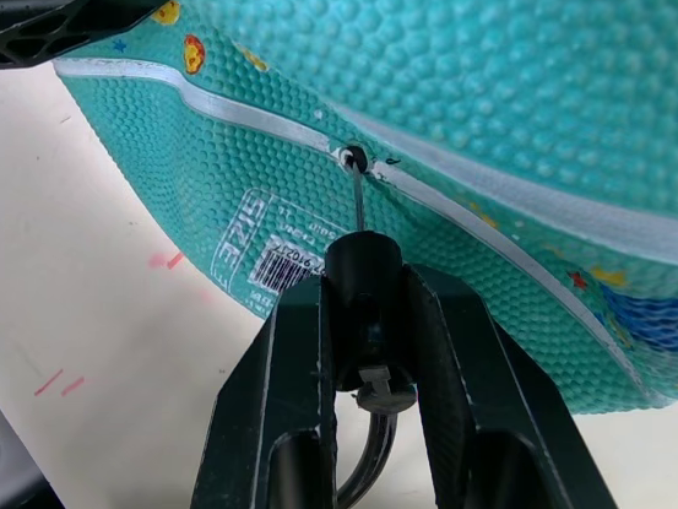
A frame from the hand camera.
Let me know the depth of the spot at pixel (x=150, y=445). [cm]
It's about 22.4 centimeters away.
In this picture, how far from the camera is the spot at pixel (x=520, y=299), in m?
Looks like 0.110 meters.
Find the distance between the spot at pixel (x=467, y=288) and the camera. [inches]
I'd estimate 3.4 inches.
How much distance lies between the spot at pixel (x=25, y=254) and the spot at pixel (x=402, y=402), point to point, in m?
That's roughly 0.228 meters.
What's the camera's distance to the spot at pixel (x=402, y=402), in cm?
9.5 centimeters.
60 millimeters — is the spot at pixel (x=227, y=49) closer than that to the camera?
no
